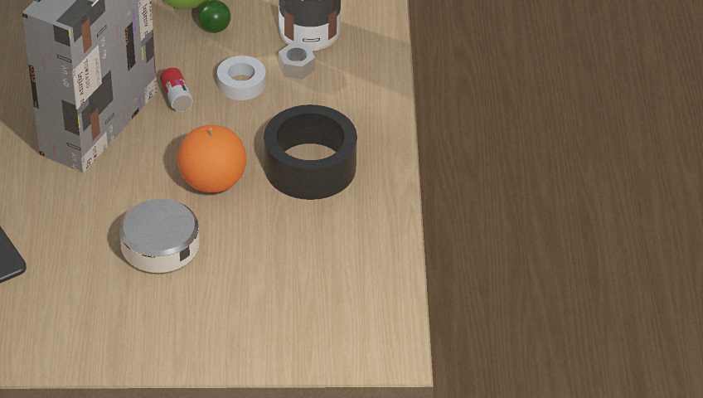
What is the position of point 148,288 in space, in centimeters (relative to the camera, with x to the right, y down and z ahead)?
(-21.6, 9.5, 216.0)

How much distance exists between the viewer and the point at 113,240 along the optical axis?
220.8 cm

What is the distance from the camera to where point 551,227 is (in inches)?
124.20

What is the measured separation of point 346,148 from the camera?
2247mm

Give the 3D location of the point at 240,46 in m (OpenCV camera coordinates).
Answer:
(-0.133, -0.184, 2.436)

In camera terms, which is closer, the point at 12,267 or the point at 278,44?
the point at 12,267

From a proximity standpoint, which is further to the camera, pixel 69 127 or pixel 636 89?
pixel 636 89

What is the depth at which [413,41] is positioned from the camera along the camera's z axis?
3.456 m

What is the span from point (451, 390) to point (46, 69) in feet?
3.175

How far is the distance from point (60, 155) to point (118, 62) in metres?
0.125

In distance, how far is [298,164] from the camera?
222.8 centimetres

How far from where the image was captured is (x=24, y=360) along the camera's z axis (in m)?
2.087

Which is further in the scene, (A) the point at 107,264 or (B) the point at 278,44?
(B) the point at 278,44

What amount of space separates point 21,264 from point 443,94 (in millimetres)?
1321

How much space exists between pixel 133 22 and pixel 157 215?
0.745 feet

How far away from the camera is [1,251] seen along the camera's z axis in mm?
2182

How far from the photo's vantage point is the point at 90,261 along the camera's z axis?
86.03 inches
